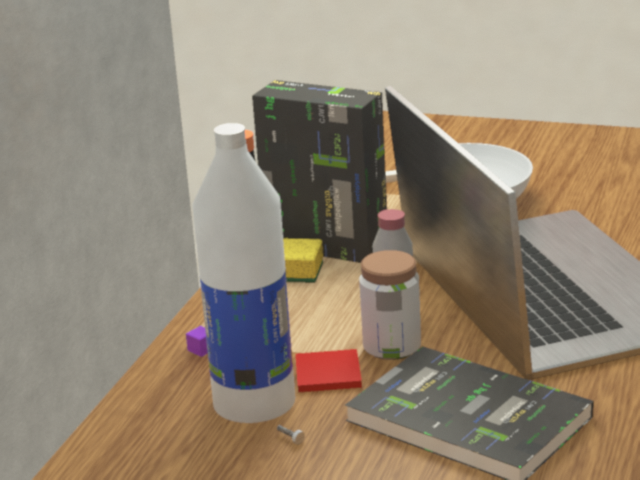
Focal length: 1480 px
Which is at less depth: the bottle near [243, 284] or pixel [318, 295]?
a: pixel [318, 295]
b: the bottle near [243, 284]
Answer: b
Which is at less depth: the box near [324, 162] or the bolt near [295, 435]?
a: the box
b: the bolt
Answer: b
Which is at less depth: pixel [624, 23] or pixel [263, 109]?
a: pixel [263, 109]
b: pixel [624, 23]
Answer: a
Which is at less depth: pixel [485, 181] or pixel [325, 40]?
a: pixel [485, 181]
b: pixel [325, 40]
Answer: a
Which is at less depth: pixel [511, 161] or the tile near [328, 370]?
a: pixel [511, 161]
b: the tile near [328, 370]
Answer: b
